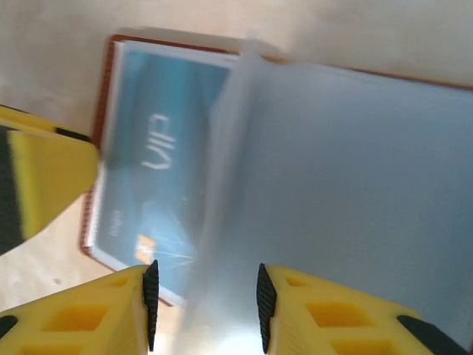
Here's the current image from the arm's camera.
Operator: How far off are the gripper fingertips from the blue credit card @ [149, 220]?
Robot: 1.7 inches
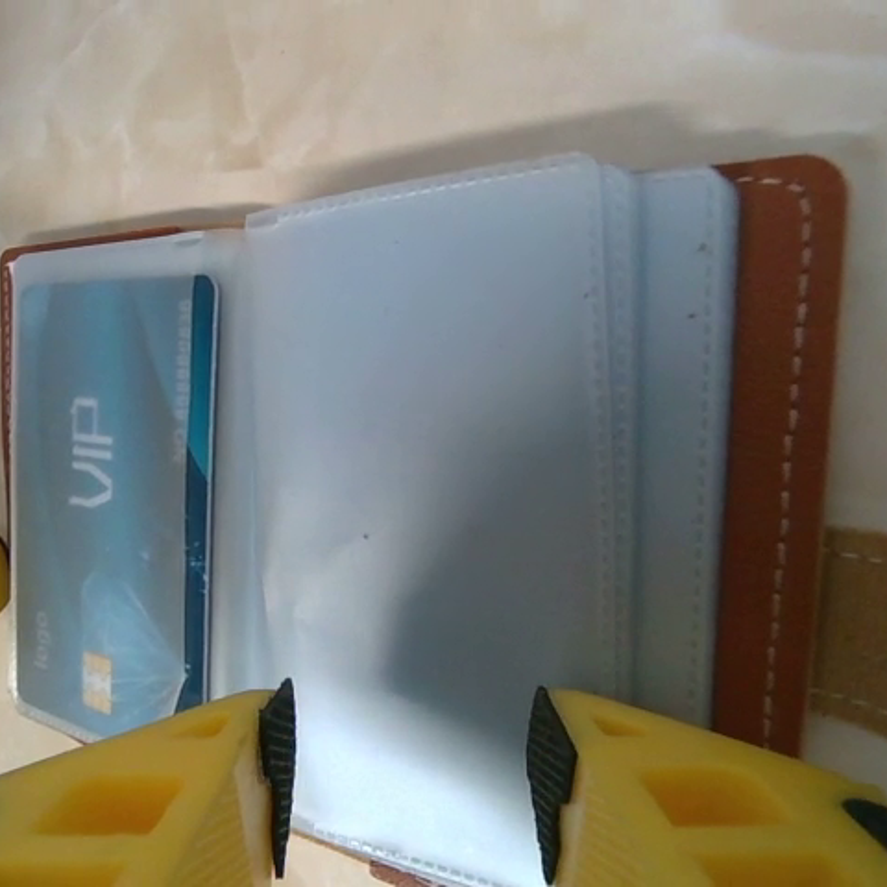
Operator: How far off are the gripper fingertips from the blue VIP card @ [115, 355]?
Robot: 3.2 inches
